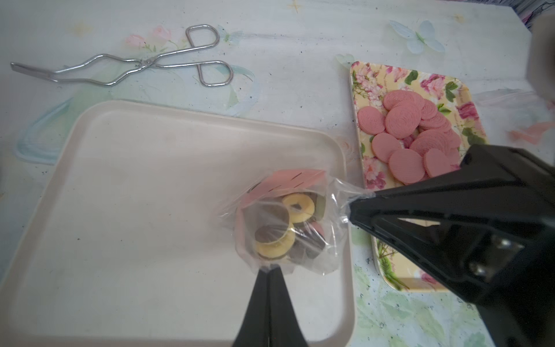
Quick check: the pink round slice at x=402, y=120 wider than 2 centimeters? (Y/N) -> Y
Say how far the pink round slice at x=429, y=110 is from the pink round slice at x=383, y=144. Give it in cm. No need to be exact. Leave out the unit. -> 9
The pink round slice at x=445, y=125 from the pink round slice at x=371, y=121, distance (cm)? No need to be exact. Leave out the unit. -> 11
